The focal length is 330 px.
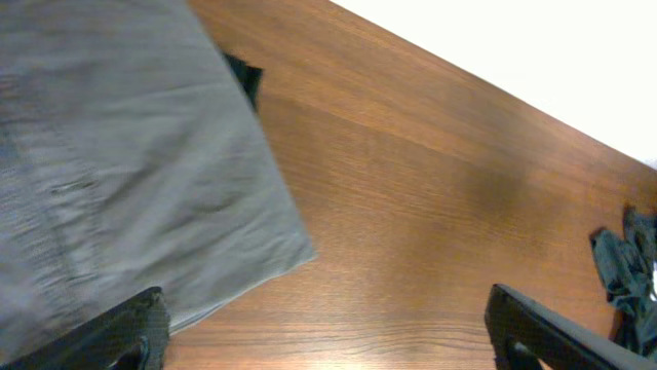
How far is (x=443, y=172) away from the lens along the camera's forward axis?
1.577ft

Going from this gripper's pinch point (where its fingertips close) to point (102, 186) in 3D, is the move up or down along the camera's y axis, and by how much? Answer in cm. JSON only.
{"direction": "up", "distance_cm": 3.3}

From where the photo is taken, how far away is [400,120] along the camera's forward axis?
1.491ft

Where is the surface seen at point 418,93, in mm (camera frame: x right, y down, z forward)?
(127, -132, 474)

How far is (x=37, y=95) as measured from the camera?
203 millimetres

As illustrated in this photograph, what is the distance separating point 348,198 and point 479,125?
274 millimetres

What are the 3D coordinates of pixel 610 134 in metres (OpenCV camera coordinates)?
(0.578, -0.106, 0.678)

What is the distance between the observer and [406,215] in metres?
0.44

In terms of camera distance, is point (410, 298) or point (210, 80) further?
point (410, 298)

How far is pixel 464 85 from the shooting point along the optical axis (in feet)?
1.71

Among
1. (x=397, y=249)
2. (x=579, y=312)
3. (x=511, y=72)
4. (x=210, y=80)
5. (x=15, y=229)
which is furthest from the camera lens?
(x=579, y=312)

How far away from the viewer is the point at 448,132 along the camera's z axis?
0.49 m

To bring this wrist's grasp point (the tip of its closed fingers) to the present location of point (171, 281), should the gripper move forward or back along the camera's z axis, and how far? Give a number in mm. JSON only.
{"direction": "forward", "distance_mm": 137}

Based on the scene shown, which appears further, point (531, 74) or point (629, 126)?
point (629, 126)

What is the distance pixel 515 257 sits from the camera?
533 mm

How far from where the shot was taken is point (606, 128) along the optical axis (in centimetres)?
65.8

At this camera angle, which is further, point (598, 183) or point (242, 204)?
point (598, 183)

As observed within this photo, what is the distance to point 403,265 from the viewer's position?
1.407 feet

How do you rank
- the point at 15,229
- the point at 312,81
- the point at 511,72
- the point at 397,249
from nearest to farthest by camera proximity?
the point at 15,229 < the point at 312,81 < the point at 397,249 < the point at 511,72

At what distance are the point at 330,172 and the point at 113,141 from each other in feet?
0.74

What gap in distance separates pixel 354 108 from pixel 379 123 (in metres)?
0.04

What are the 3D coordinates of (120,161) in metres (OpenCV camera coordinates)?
(-0.141, -0.016, 0.224)

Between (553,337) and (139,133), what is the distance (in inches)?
9.92

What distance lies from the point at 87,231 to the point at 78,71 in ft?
0.34

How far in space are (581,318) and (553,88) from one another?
1.358 ft

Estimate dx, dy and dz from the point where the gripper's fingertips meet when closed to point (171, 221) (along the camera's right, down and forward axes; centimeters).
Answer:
(-11.0, -0.9, 14.0)

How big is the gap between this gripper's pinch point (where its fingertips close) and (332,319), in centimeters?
30.3
